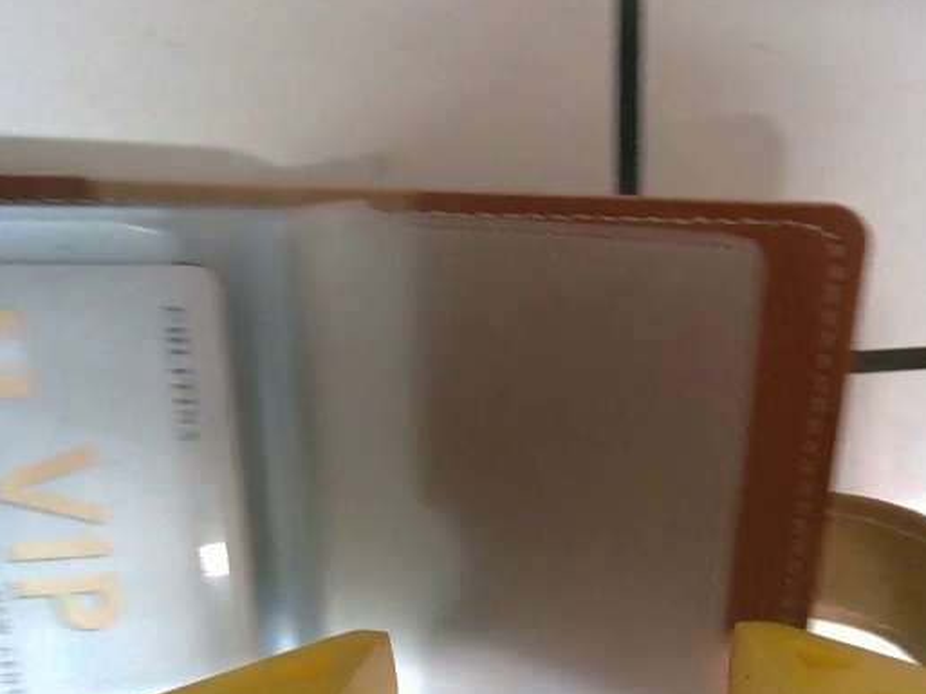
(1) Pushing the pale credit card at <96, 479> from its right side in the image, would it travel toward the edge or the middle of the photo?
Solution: The edge.
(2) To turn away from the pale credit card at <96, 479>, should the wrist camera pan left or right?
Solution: Right.
